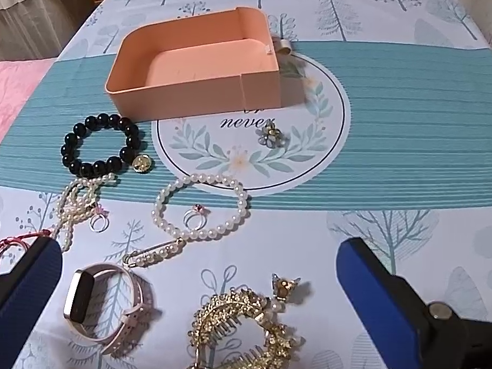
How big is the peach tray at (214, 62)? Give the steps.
Actual size ≈ 19.2 cm
Edges: (110, 72), (275, 55)
Size in the image = √((275 - 110)² + (72 - 55)²) = 166 px
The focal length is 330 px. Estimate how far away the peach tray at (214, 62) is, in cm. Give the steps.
Distance from the camera = focal length · actual size / size in the image = 330 · 19.2 / 166 = 38.2 cm
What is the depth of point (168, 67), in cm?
40.0
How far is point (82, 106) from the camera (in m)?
0.396
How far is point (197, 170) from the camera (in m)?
0.298
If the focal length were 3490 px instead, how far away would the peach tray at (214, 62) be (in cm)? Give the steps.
Distance from the camera = focal length · actual size / size in the image = 3490 · 19.2 / 166 = 403.7 cm
